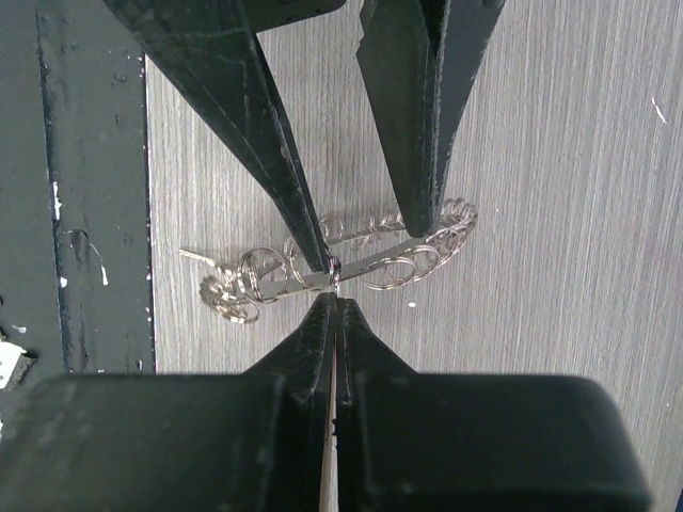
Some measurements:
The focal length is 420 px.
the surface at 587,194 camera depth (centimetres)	32.1
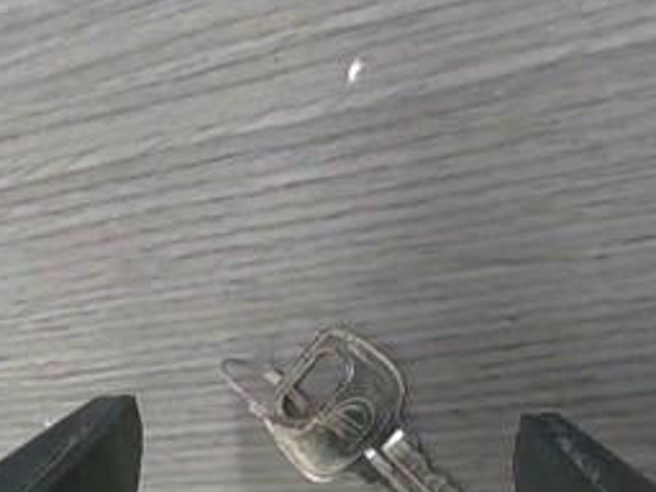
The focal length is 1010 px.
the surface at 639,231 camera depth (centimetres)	15.3
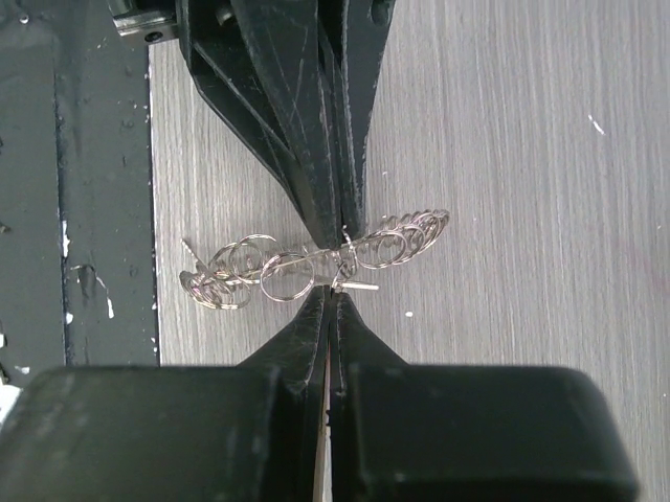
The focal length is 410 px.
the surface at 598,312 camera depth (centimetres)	35.9
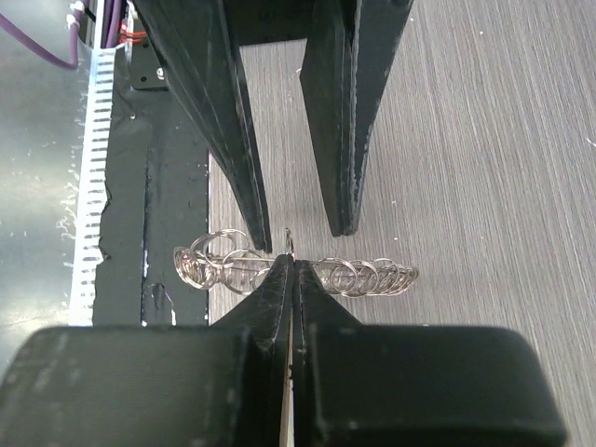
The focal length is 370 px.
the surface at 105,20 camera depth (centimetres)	40.1
